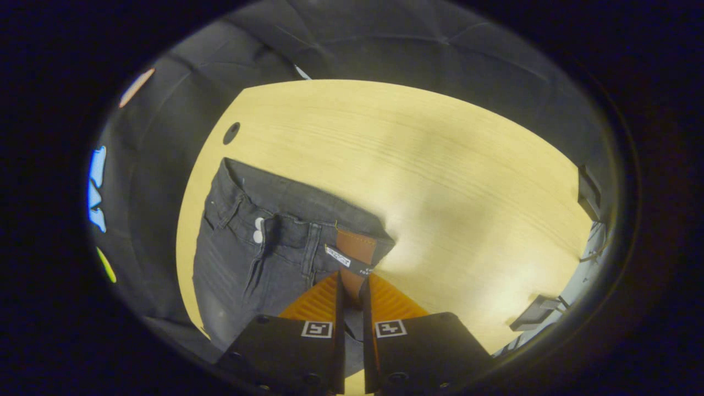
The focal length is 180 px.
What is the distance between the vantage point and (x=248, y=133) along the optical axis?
0.803 ft

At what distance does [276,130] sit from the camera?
225mm

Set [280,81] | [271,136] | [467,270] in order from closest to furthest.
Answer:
[467,270], [271,136], [280,81]

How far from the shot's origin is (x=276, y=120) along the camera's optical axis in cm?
23.1

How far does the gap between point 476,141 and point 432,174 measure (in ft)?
0.243

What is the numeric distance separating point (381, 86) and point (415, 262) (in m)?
0.249

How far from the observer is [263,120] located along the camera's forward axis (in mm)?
242

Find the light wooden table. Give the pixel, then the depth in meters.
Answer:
(440,164), 0.154 meters

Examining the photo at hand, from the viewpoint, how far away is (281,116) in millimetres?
230

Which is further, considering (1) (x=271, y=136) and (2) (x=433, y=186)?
(1) (x=271, y=136)

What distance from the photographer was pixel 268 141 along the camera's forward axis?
0.224 metres

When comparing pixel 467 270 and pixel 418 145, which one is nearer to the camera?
pixel 467 270

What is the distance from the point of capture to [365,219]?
14.8cm

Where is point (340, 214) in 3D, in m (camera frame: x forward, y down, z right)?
(0.155, 0.012, -0.011)

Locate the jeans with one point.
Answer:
(258, 247)

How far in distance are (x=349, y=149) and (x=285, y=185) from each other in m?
0.083

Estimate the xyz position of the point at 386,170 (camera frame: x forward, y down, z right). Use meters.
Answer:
(0.168, -0.036, 0.033)

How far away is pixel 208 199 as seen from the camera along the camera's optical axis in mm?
230

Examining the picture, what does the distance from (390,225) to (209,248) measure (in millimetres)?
277
